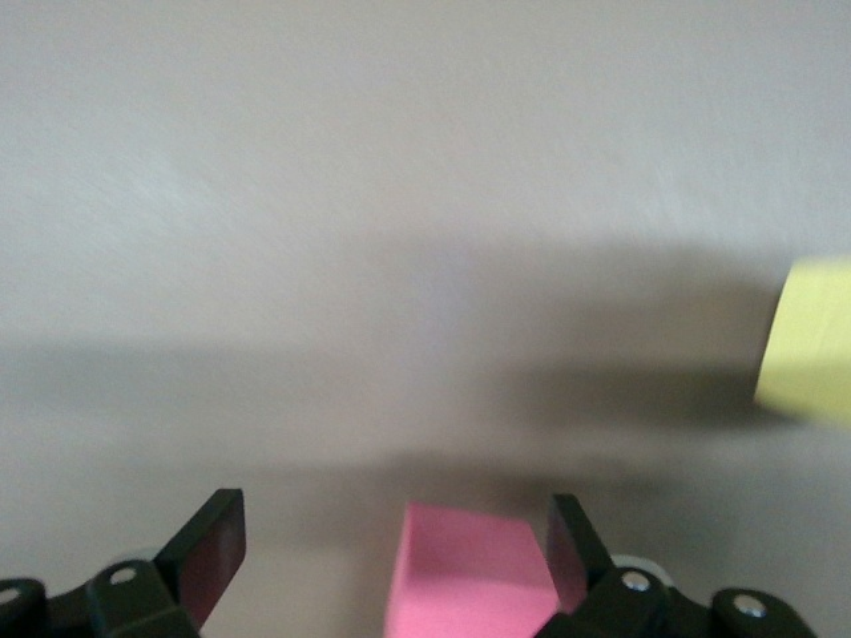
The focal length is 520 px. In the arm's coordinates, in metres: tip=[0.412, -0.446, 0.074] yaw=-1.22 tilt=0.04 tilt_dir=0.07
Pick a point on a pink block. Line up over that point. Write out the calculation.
Pink block: at (471, 577)
Going straight down, the gripper lands at: (406, 446)
Error right in the picture ≈ 0.026 m
Error up in the picture ≈ -0.035 m
Picture right, in the arm's axes = (cos(yaw), sin(yaw)) = (cos(-1.22), sin(-1.22)) = (0.344, -0.939)
Picture up, in the arm's axes = (-sin(yaw), cos(yaw)) = (0.939, 0.344)
Move = error right * picture right + error up * picture up = 0.026 * (0.344, -0.939) + (-0.035) * (0.939, 0.344) = (-0.024, -0.036) m
Target = tip + move = (0.412, -0.446) + (-0.024, -0.036) = (0.388, -0.482) m
Length of the move = sqrt((-0.024)^2 + (-0.036)^2) = 0.043 m
Lined up already (within 0.02 m)? 0.043 >= 0.02, so no
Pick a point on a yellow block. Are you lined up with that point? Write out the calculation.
Yellow block: at (805, 375)
Going straight down, the gripper lands at: (406, 446)
Error right in the picture ≈ 0.168 m
Error up in the picture ≈ 0.035 m
Picture right, in the arm's axes = (cos(yaw), sin(yaw)) = (cos(-1.22), sin(-1.22)) = (0.344, -0.939)
Picture up, in the arm's axes = (-sin(yaw), cos(yaw)) = (0.939, 0.344)
Move = error right * picture right + error up * picture up = 0.168 * (0.344, -0.939) + 0.035 * (0.939, 0.344) = (0.091, -0.146) m
Target = tip + move = (0.412, -0.446) + (0.091, -0.146) = (0.503, -0.592) m
Length of the move = sqrt(0.091^2 + (-0.146)^2) = 0.172 m
Lined up (within 0.02 m)? 0.172 >= 0.02, so no
